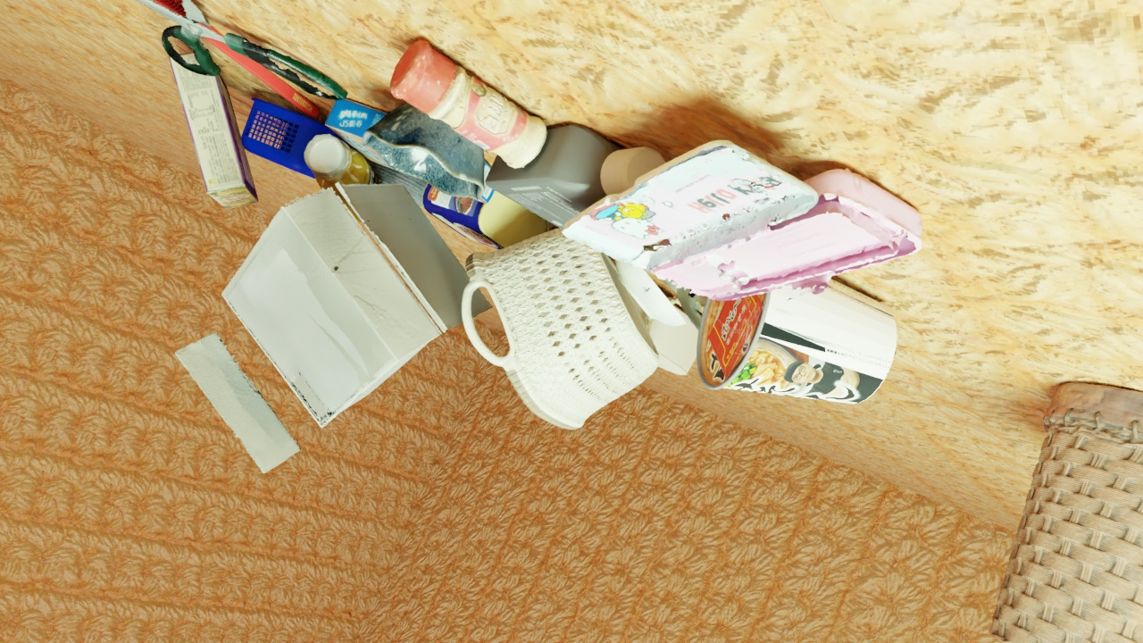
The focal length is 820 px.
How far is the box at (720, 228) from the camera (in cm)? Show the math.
Endpoints: (564, 228), (920, 246)
True span: about 22.6 cm
Span in pixels = sqrt((920 - 564)^2 + (246 - 228)^2) = 356 px
Depth = focal length * true span / span in pixels = 820 * 22.6 / 356 = 52.1 cm
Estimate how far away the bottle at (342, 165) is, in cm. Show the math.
Endpoints: (305, 162), (368, 162)
True span: about 6.6 cm
Span in pixels = 368 - 305 = 63 px
Depth = focal length * true span / span in pixels = 820 * 6.6 / 63 = 85.9 cm
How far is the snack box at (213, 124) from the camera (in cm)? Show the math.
Endpoints: (197, 73), (235, 206)
True span: about 15.3 cm
Span in pixels = sqrt((235 - 197)^2 + (206 - 73)^2) = 138 px
Depth = focal length * true span / span in pixels = 820 * 15.3 / 138 = 90.9 cm
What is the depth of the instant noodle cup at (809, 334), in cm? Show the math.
Endpoints: (722, 387), (895, 322)
True span: about 14.9 cm
Span in pixels = sqrt((895 - 722)^2 + (387 - 322)^2) = 185 px
Depth = focal length * true span / span in pixels = 820 * 14.9 / 185 = 66.0 cm
